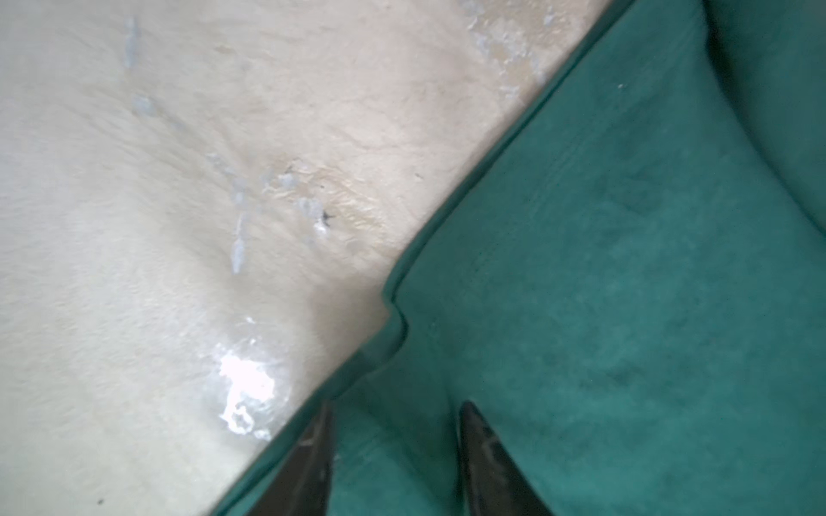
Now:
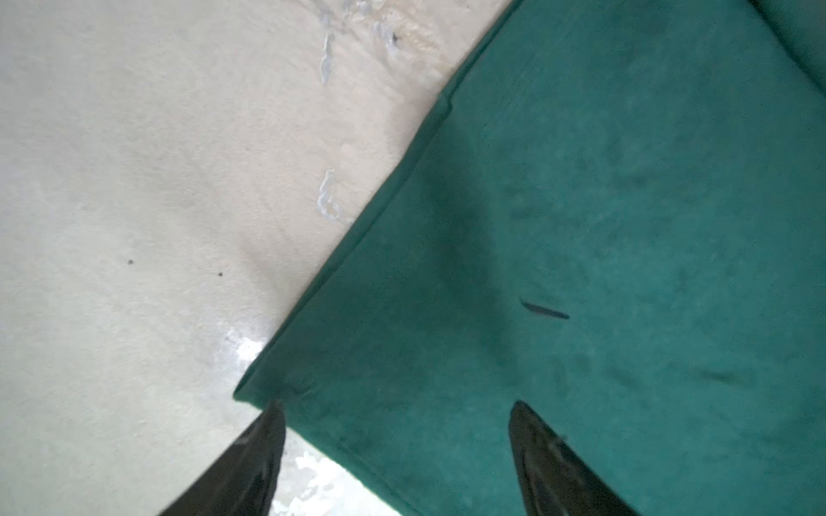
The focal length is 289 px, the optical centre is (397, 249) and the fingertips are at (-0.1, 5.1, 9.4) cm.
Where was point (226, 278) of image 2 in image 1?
[109, 506]
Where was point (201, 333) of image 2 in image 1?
out of view
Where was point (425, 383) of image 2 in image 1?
out of view
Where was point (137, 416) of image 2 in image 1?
out of view
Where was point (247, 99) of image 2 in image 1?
[138, 295]
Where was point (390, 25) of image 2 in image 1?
[321, 200]
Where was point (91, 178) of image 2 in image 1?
out of view
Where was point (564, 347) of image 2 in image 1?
out of view
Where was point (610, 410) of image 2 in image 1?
out of view
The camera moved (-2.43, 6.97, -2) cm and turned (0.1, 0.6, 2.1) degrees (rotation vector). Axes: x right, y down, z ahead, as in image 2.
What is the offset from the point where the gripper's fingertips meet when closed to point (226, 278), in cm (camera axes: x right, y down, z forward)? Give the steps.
Same point in image 1: (109, 506)
Lens distortion: small
With the camera's turn undone = (109, 506) rotated by (-0.1, -0.6, -2.1) degrees = (112, 520)
Shift in y = 520 − 278 = 242 px
Pixels from centre = 520 − 249 = 271 px
Depth = (focal length × move down − pixels from centre × move ahead) ÷ shift = (289 × 6.97 − 271 × (-2)) ÷ 242 = (2014.33 − (-542)) ÷ 242 = 2556.33 ÷ 242 = 10.6 cm
Right of the camera = (x − centre x) × depth ÷ focal length = (226 − 397) × 10.6 ÷ 289 = -6.3 cm
Down from the camera = (y − centre y) × depth ÷ focal length = (278 − 249) × 10.6 ÷ 289 = 1.1 cm
From the fingertips = (right, down, depth) − fingertips = (-6.3, 1.1, 10.6) − (-0.1, 5.1, 9.4) = (-6.2, -4.0, 1.2) cm
Is that point where the fingertips would close? no
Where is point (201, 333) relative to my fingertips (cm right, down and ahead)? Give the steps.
Same point in image 1: out of view, so can't triangulate
Depth ≈ 10.9 cm
Right of the camera ≈ -7.4 cm
Down from the camera ≈ 3.0 cm
From the fingertips = (right, down, depth) − fingertips = (-7.4, 3.0, 10.9) − (-0.1, 5.1, 9.4) = (-7.3, -2.1, 1.5) cm
Is that point where the fingertips would close? no
